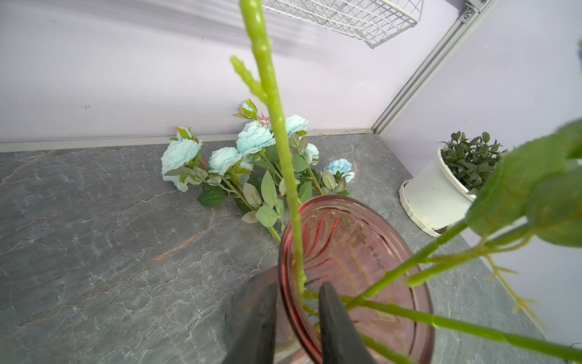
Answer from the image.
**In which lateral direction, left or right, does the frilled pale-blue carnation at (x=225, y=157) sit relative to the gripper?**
Left

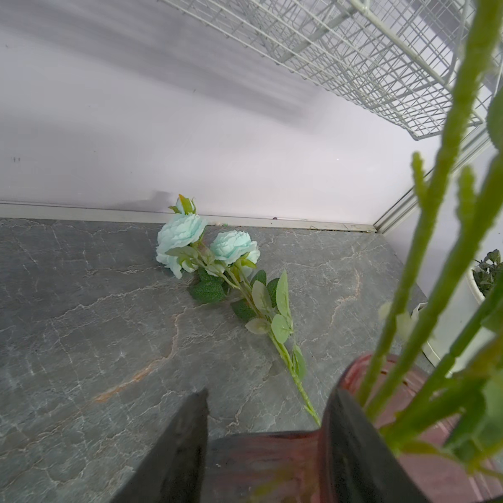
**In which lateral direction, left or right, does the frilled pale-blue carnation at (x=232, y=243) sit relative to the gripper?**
Left

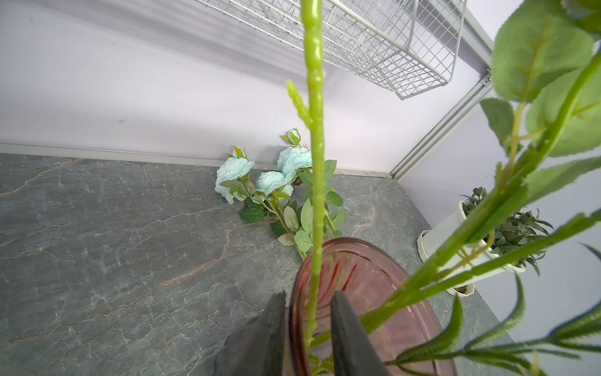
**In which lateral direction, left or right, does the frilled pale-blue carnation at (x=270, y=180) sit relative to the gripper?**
Left

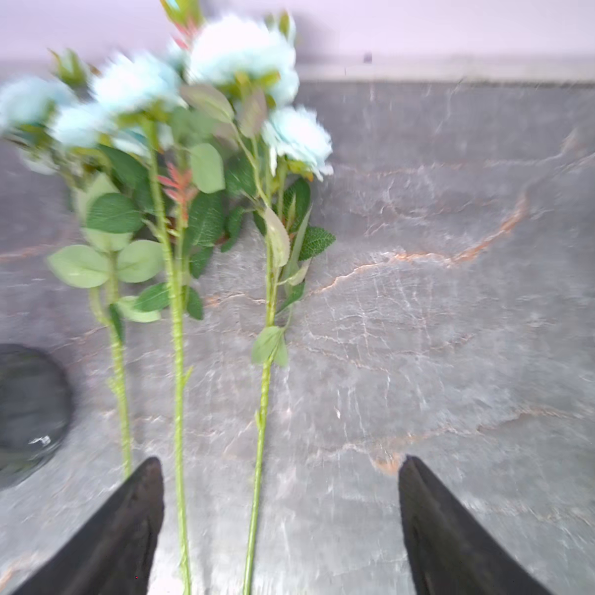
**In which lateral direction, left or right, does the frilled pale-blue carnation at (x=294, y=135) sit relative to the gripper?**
Right

